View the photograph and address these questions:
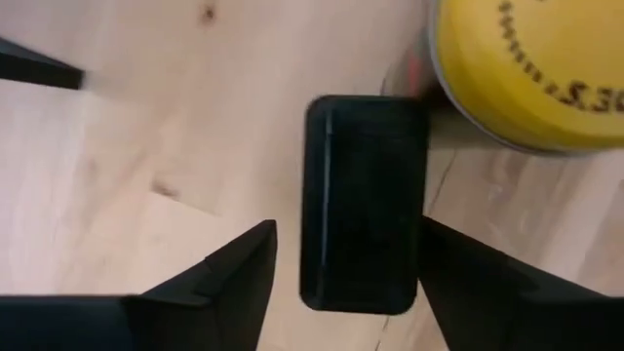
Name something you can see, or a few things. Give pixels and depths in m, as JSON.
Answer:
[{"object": "dark boxy tin", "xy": [363, 199], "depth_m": 0.078}]

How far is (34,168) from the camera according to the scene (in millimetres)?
176

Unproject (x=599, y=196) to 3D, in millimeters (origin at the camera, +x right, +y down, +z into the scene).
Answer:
(138, 9, 151)

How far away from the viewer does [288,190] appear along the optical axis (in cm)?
16.5

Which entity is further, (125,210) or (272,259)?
(125,210)

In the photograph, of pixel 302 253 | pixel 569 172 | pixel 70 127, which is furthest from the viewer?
pixel 70 127

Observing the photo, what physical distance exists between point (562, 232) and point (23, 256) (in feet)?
0.966

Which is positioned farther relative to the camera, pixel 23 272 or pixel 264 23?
pixel 23 272

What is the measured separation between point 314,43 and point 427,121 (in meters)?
0.099

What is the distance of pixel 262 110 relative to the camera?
6.34 inches

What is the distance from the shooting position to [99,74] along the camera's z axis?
0.167 meters

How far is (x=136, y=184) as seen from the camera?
17.2 centimetres

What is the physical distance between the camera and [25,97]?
0.564 feet

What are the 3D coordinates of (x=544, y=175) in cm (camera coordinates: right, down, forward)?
(11.2, -0.1, 15.2)

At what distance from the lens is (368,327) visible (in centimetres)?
16.9

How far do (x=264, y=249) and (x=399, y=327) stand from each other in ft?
0.373

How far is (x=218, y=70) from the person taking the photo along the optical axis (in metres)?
0.161

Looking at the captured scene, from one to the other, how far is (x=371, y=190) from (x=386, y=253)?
0.056ft
